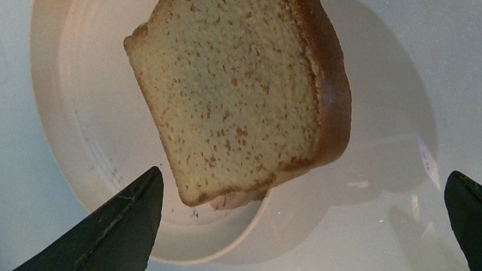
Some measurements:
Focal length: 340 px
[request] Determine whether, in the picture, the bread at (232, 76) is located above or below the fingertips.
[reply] above
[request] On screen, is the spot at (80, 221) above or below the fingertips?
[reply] below
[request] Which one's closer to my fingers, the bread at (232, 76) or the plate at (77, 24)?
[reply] bread
